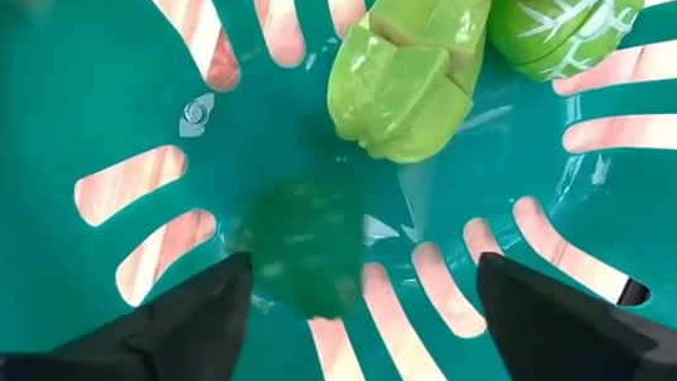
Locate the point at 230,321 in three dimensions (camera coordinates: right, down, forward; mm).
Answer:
(-24, 29, 88)

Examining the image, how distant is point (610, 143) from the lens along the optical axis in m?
0.176

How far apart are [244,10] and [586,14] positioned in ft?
0.380

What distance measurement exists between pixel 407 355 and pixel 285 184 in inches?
3.47

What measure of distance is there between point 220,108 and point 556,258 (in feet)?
0.509

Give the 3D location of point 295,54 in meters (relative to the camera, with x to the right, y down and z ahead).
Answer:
(-0.016, -0.052, 0.158)

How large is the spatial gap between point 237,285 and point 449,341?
11.6 cm

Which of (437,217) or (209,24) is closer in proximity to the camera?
(209,24)

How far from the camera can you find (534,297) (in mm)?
81

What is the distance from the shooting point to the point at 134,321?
2.60 inches

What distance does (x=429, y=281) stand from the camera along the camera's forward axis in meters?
0.184

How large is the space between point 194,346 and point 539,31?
0.137 m

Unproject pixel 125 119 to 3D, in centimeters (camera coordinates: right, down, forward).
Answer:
(-7.9, -2.6, 15.0)

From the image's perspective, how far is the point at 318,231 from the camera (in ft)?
0.570

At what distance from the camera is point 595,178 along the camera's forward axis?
0.179 meters

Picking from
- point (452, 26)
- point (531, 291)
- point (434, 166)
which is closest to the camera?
point (531, 291)

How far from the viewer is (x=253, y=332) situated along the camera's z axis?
16.1 cm

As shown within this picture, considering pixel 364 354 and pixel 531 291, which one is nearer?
pixel 531 291

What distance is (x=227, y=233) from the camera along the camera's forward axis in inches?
6.53

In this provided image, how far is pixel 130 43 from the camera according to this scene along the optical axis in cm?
14.5

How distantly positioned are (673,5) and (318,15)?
122mm

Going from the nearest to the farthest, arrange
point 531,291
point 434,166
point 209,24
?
point 531,291, point 209,24, point 434,166
